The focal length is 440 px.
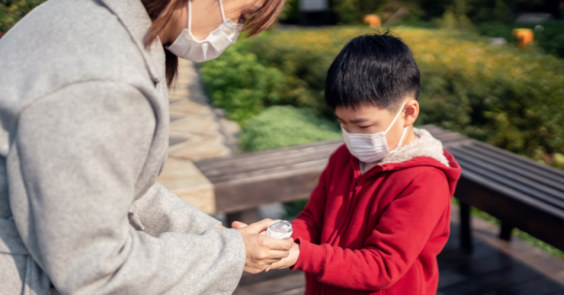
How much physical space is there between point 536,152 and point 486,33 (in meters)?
7.53

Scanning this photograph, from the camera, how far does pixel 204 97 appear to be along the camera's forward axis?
272 inches

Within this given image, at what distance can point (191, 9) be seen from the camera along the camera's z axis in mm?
1077

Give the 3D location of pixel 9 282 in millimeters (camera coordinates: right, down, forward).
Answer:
(-589, 290, 951)

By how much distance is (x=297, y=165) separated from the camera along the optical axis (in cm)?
292

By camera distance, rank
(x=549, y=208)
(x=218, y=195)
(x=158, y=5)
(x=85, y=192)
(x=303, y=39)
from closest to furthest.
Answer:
(x=85, y=192) → (x=158, y=5) → (x=549, y=208) → (x=218, y=195) → (x=303, y=39)

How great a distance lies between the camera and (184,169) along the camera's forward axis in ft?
9.59

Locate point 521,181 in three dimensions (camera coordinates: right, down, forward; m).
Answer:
(1.38, 0.20, 2.54)

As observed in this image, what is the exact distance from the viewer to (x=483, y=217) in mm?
3973

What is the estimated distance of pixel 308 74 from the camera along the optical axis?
610 centimetres

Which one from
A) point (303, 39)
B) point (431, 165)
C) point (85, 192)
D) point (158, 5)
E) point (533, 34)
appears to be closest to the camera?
point (85, 192)

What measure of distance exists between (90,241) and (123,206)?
3.6 inches

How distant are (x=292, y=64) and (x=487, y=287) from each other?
418 centimetres

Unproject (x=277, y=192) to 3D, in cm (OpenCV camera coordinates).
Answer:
(-3, 28, 278)

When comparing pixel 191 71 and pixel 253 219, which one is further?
pixel 191 71

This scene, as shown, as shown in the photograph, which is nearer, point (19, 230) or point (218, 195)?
point (19, 230)

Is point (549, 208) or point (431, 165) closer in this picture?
point (431, 165)

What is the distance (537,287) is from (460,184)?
2.61ft

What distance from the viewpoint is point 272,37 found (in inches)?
301

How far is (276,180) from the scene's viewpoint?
108 inches

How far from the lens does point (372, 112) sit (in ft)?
5.15

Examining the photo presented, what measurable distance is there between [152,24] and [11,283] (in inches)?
25.3

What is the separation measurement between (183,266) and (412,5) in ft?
49.3
